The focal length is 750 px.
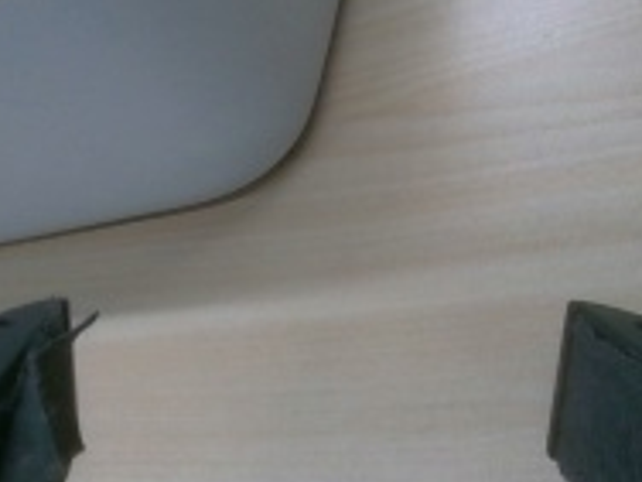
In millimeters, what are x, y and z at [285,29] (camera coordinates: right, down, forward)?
(-9, -50, 181)

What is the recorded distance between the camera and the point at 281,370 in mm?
169

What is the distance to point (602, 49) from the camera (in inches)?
7.08

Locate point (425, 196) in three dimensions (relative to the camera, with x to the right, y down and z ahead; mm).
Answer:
(24, -10, 179)

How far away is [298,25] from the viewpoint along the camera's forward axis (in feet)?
0.610

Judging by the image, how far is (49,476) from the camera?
0.080 metres

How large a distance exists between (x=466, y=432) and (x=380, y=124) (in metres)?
0.088

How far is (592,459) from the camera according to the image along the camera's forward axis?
0.278 ft

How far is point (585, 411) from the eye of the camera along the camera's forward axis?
0.087 meters

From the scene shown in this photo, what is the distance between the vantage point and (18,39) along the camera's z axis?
0.160 metres

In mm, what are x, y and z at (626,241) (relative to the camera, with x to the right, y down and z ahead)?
(58, 0, 150)

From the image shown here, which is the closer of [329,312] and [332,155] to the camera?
[329,312]

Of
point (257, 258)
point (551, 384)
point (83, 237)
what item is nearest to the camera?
point (551, 384)

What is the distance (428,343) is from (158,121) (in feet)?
0.272

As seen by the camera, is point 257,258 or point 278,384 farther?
point 257,258

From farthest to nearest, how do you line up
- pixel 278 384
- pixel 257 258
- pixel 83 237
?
pixel 83 237
pixel 257 258
pixel 278 384

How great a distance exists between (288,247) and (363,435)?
0.187 ft

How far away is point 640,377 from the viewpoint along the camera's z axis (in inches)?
2.95

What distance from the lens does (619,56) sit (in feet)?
0.578

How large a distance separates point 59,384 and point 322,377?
8.2 cm

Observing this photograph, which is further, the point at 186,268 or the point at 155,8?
the point at 186,268

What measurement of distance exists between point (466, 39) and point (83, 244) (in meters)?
0.128

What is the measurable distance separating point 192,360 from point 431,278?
0.205 ft
